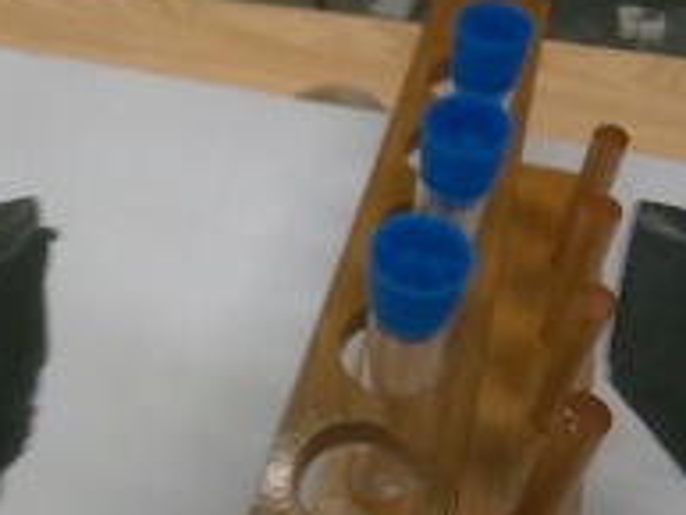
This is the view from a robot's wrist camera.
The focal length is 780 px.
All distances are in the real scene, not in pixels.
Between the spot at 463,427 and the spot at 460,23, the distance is 8.3 centimeters.
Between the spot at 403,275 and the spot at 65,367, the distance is 16.5 centimeters.
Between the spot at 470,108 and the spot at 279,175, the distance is 17.3 centimeters.
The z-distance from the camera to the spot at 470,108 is 14.7 centimeters.
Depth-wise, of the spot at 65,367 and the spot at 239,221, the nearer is the spot at 65,367.
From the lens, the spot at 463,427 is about 15.2 centimeters away.
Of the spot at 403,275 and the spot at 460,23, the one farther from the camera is the spot at 460,23.
